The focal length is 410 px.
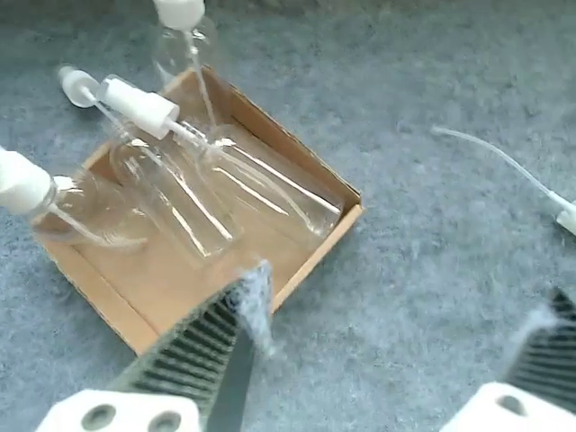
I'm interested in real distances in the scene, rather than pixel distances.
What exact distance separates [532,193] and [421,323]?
11.6cm

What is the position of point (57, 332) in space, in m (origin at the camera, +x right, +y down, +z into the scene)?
(-0.160, 0.082, 0.283)

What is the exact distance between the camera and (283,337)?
0.270 m

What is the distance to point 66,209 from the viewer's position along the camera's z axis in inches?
10.53

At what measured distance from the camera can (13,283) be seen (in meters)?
0.293

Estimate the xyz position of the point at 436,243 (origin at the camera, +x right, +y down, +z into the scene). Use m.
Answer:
(0.100, 0.019, 0.274)

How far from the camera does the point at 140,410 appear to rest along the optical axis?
7.2 cm

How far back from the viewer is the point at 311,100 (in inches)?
12.02

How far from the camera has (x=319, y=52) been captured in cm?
31.4

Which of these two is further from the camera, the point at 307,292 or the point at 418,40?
the point at 418,40

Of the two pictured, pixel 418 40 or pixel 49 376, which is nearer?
pixel 49 376

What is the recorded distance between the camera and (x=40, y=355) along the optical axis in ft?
0.920

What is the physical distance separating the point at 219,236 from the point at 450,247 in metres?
0.158

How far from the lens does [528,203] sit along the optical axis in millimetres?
274

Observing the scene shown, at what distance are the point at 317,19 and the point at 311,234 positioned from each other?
172 mm

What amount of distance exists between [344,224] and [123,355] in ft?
0.570

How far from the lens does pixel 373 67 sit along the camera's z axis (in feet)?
1.006

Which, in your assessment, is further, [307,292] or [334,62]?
[334,62]

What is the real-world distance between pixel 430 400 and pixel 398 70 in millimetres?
229

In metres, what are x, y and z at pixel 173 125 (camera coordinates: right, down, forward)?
(-0.068, -0.053, 0.242)

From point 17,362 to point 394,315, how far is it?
26.0cm
